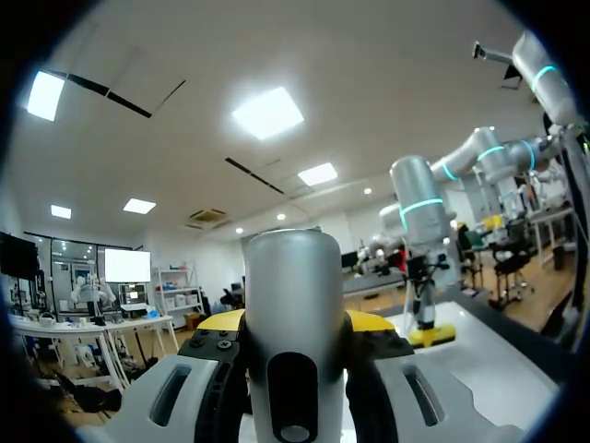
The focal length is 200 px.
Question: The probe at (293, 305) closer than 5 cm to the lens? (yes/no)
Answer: No.

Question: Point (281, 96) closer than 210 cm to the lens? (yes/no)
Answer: Yes.

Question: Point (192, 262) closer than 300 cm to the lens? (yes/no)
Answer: No.

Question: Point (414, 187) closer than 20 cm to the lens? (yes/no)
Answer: No.

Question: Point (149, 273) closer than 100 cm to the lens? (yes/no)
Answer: No.

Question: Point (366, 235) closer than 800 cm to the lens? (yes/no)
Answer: Yes.

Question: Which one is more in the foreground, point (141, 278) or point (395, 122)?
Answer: point (141, 278)

